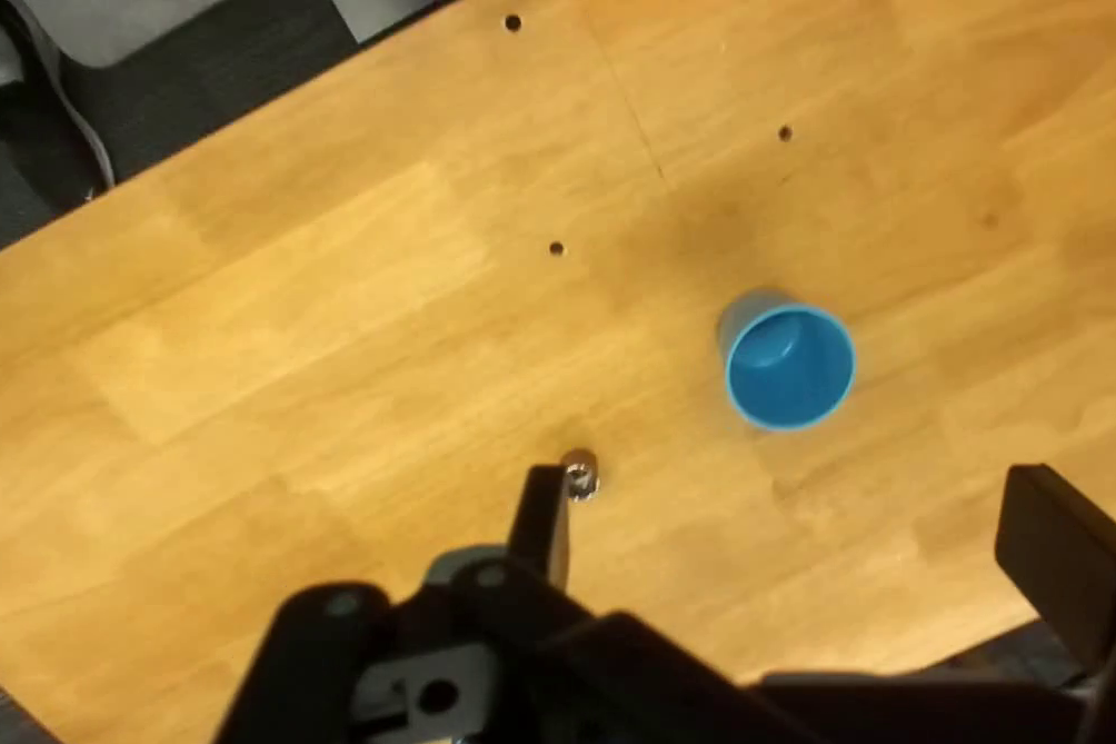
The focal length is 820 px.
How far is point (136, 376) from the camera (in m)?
0.53
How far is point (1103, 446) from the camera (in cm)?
60.6
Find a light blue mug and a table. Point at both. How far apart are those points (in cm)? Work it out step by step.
Light blue mug: pixel (787, 366), depth ≈ 54.2 cm
Table: pixel (319, 300), depth ≈ 52.3 cm
Offset across the image ≈ 30.6 cm
Depth offset = 54.2 - 52.3 = 1.9 cm
Distance = √(offset across the image² + depth offset²) = √(30.6² + 1.9²) = 30.7 cm
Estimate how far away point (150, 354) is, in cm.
52.9
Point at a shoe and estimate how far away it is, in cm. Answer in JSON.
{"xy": [36, 135], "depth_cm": 114.9}
